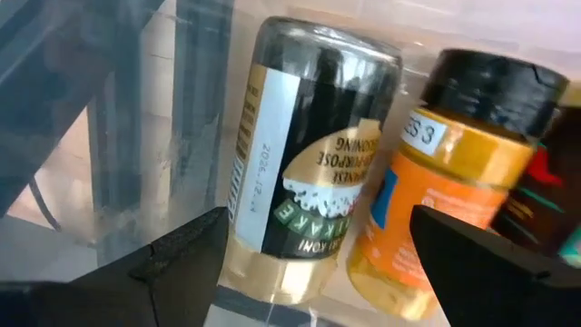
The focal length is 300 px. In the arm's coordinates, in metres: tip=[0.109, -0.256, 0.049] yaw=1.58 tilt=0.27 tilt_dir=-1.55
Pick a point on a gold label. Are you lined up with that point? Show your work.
Gold label: pixel (300, 173)
Where the gripper would land: (322, 211)
Error right in the image ≈ -0.009 m
Error up in the image ≈ 0.016 m
Image right, in the arm's axes = (cos(yaw), sin(yaw)) = (cos(1.58), sin(1.58)) = (-0.009, 1.000)
Image up, in the arm's axes = (-sin(yaw), cos(yaw)) = (-1.000, -0.009)
Move = error right × image right + error up × image up = -0.009 × (-0.009, 1.000) + 0.016 × (-1.000, -0.009) = (-0.016, -0.009) m
Target = tip + move = (0.109, -0.256) + (-0.016, -0.009) = (0.093, -0.265) m
Distance to move = √((-0.016)² + (-0.009)²) = 0.018 m
Lined up (within 0.02 m)? 0.018 < 0.02, so yes
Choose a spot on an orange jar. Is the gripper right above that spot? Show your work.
Orange jar: pixel (436, 182)
Where the gripper would land: (322, 211)
Error right in the image ≈ 0.041 m
Error up in the image ≈ 0.012 m
Image right, in the arm's axes = (cos(yaw), sin(yaw)) = (cos(1.58), sin(1.58)) = (-0.009, 1.000)
Image up, in the arm's axes = (-sin(yaw), cos(yaw)) = (-1.000, -0.009)
Move = error right × image right + error up × image up = 0.041 × (-0.009, 1.000) + 0.012 × (-1.000, -0.009) = (-0.012, 0.041) m
Target = tip + move = (0.109, -0.256) + (-0.012, 0.041) = (0.097, -0.215) m
Distance to move = √((-0.012)² + 0.041²) = 0.043 m
Lined up (within 0.02 m)? 0.043 ≥ 0.02, so no
